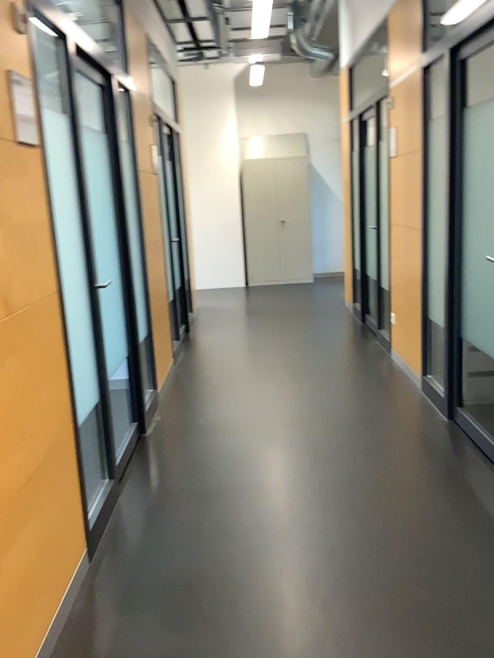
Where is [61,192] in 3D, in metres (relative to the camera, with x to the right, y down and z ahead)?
(-0.73, -0.53, 2.77)

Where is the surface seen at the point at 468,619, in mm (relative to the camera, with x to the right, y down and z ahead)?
(708, 930, 2290)

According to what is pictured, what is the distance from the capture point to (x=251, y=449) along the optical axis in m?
3.94

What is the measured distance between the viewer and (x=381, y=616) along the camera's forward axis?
2.32m

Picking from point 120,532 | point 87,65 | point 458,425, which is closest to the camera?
point 120,532

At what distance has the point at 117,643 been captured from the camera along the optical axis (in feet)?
7.36

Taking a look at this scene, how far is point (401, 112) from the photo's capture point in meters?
4.86

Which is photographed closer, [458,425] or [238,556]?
[238,556]

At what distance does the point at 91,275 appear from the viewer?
3376 mm

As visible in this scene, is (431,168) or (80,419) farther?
(431,168)

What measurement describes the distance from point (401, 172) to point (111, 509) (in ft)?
9.90

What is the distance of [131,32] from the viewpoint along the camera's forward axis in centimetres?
464

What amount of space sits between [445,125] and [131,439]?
261cm

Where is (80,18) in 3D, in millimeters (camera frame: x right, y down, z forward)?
(-792, -1481, 3418)

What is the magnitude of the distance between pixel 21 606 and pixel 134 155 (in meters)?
3.12

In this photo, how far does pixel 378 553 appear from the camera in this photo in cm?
272

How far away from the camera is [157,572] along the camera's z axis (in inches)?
105

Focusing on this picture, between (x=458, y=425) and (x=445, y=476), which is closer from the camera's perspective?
(x=445, y=476)

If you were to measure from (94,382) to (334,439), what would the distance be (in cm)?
152

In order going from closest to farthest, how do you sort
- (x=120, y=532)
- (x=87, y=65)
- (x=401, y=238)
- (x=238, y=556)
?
(x=238, y=556)
(x=120, y=532)
(x=87, y=65)
(x=401, y=238)

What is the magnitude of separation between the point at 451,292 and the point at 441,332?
0.27m

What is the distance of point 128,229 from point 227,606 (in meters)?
2.43

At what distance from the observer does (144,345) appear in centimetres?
443
